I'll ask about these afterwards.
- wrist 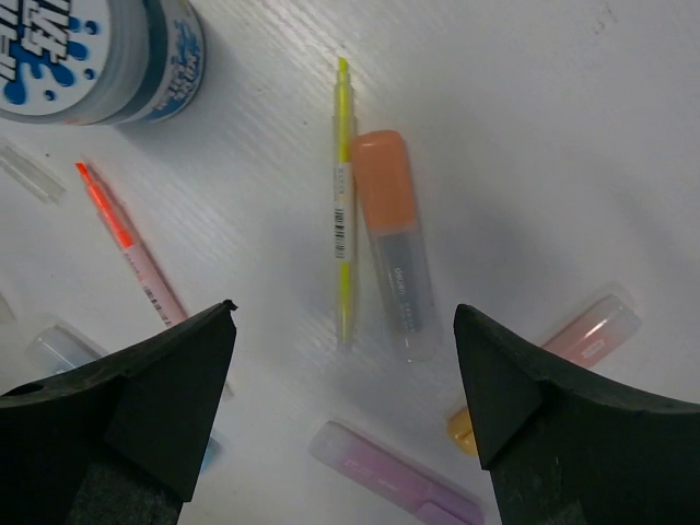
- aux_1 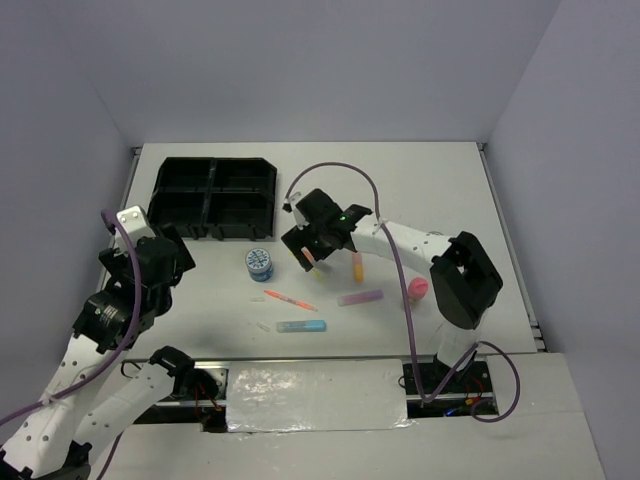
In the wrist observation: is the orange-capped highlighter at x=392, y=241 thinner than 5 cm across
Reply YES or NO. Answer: YES
